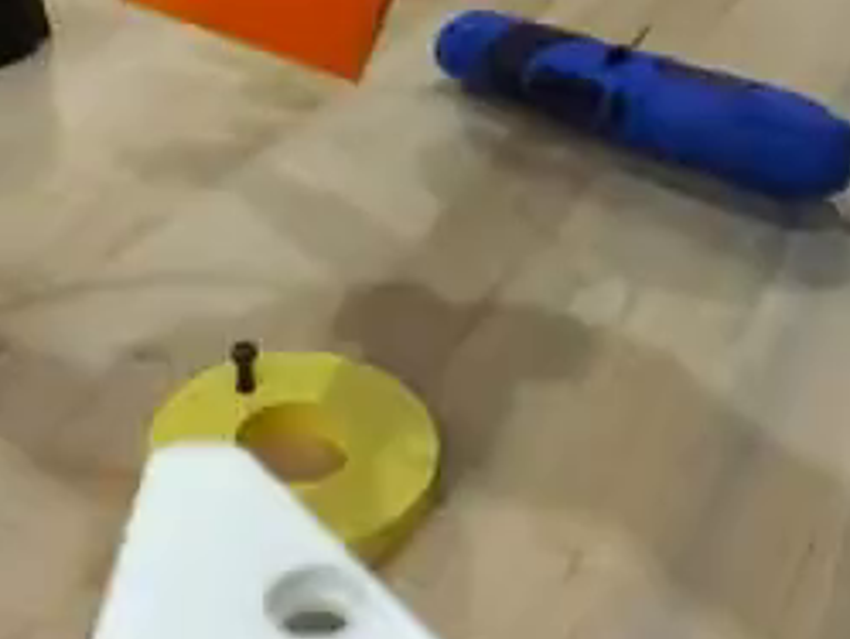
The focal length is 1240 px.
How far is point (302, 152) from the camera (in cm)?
56.4
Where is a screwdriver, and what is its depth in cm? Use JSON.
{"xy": [711, 124], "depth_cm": 55.3}
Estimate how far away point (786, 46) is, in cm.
70.7
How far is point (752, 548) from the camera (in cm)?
38.8
